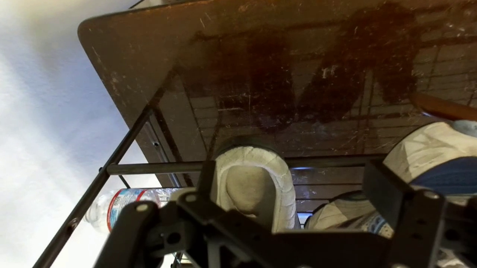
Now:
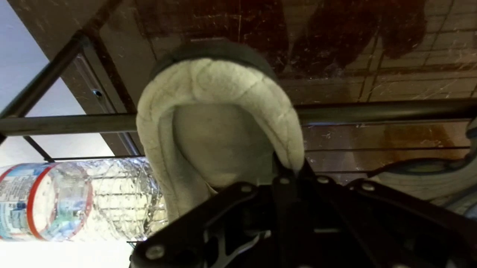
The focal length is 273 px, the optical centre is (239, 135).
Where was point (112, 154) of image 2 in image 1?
[160, 185]
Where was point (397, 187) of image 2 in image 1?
[344, 209]
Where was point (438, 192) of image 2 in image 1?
[364, 211]
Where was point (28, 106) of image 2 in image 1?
[120, 157]
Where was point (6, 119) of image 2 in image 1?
[110, 165]
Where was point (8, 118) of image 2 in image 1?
[111, 165]
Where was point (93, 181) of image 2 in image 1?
[158, 202]
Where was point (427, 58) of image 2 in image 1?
[385, 118]
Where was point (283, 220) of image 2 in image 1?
on the gripper
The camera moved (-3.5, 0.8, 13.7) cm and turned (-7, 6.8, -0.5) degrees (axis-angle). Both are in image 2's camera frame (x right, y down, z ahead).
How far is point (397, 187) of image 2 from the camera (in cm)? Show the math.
In image 1: (344, 209)
Lens distortion: small
Without the rotation = (344, 209) rotated by (7, -6.8, 0.5) degrees = (306, 173)
Shift in x = 306 − 397 = -91 px
Pixels from centre = 306 − 239 = 67 px
Depth = (focal length × move right − pixels from centre × move ahead) / shift = (273 × (-3.5) − 67 × 13.7) / (-91) = (-955.5 − 917.9) / (-91) = -1873.4 / (-91) = 20.6 cm
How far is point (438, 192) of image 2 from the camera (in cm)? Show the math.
In image 1: (364, 211)
Lens distortion: small
Without the rotation = (364, 211) rotated by (7, -6.8, 0.5) degrees = (324, 174)
Shift in x = 324 − 438 = -114 px
Pixels from centre = 324 − 239 = 85 px
Depth = (focal length × move right − pixels from centre × move ahead) / shift = (273 × (-3.5) − 85 × 13.7) / (-114) = (-955.5 − 1164.5) / (-114) = -2120 / (-114) = 18.6 cm
